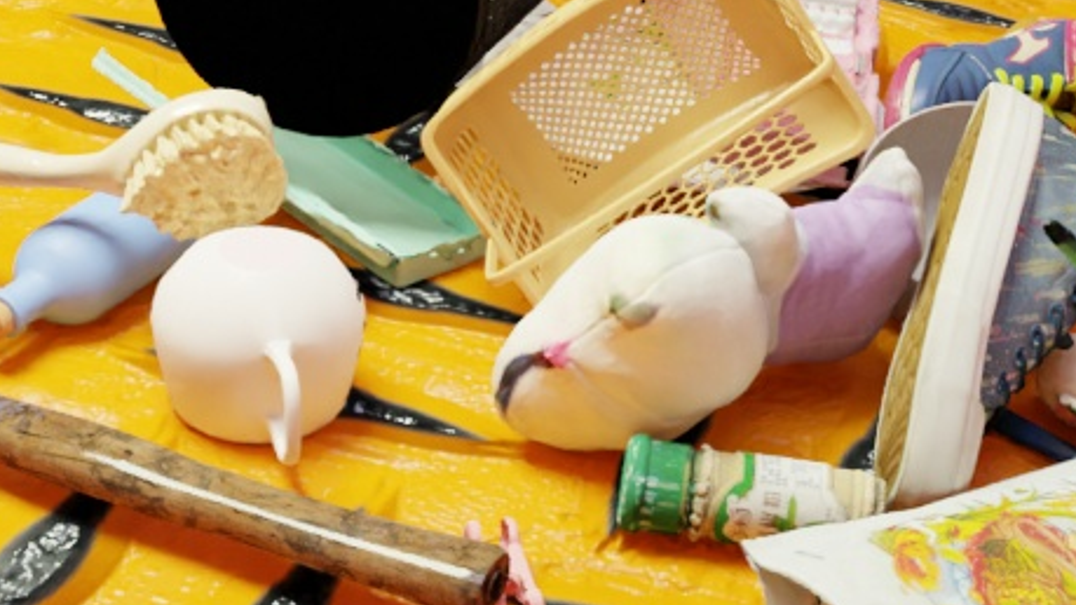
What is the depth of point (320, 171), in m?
1.051
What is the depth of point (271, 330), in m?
0.878
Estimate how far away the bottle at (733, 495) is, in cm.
90.0
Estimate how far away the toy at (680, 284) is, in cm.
96.2
